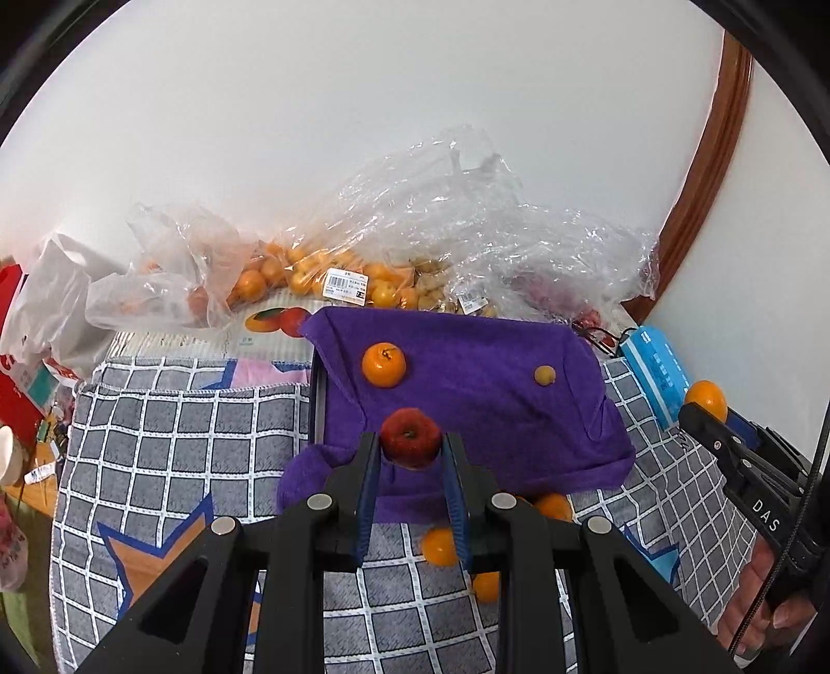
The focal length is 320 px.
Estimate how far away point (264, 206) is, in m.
0.37
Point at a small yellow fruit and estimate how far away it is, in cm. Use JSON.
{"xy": [545, 374], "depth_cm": 35.0}
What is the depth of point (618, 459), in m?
0.28
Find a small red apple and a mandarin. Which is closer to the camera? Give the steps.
Small red apple: pixel (409, 438), depth: about 11.4 cm
Mandarin: pixel (384, 364), depth: about 29.4 cm
Depths: 11.4 < 29.4
Closer to the camera: small red apple
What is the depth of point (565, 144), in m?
0.36
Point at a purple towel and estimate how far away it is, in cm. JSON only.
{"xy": [482, 405], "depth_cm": 32.3}
